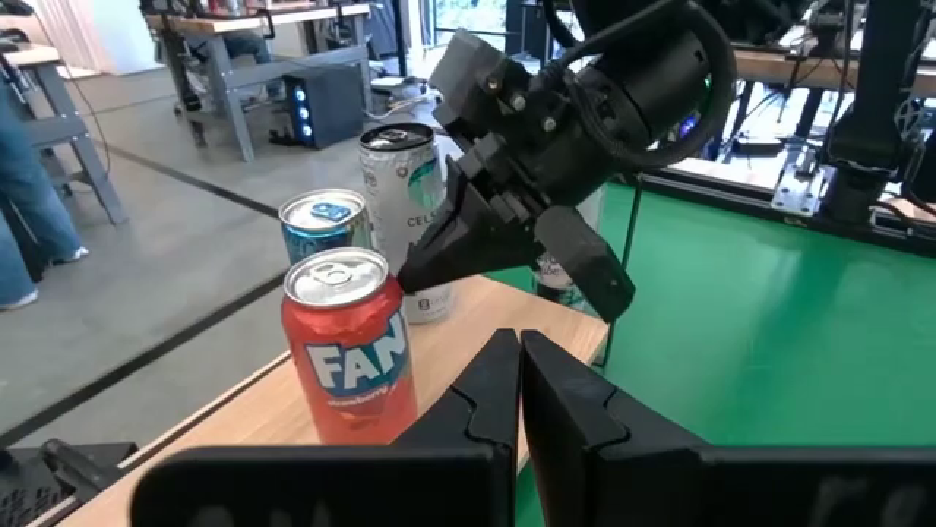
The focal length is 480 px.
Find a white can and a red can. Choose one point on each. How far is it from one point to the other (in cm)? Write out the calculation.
White can: at (557, 287), depth ≈ 44.6 cm
Red can: at (342, 300), depth ≈ 24.1 cm
Offset across the image ≈ 14.6 cm
Depth offset = 44.6 - 24.1 = 20.5 cm
Straight-line distance = √(offset across the image² + depth offset²) = √(14.6² + 20.5²) = 25.2 cm
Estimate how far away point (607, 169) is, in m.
0.253
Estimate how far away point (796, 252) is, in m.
0.601
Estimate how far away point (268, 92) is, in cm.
385.5
